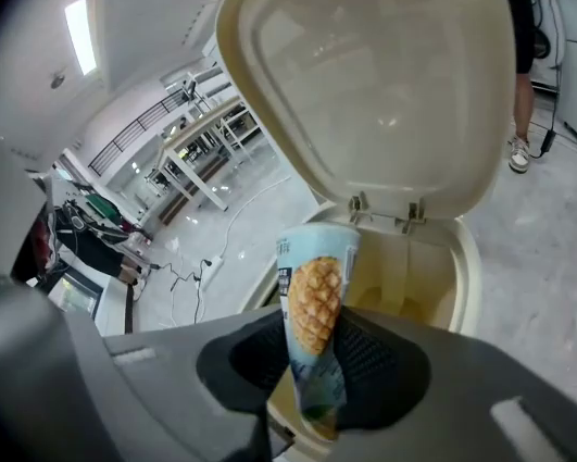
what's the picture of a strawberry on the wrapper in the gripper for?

no strawberry, it shows a waffle cone

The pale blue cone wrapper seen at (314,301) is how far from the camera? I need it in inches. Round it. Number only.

3

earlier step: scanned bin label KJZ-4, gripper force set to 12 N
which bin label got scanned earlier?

The scanned bin label was KJZ-4.

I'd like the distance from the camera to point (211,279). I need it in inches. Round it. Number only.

38

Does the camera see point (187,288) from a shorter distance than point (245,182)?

yes

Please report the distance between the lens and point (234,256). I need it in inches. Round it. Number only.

40

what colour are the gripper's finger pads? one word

black

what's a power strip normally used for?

powering several devices from one outlet

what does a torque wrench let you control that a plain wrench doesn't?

how tightly a fastener is turned

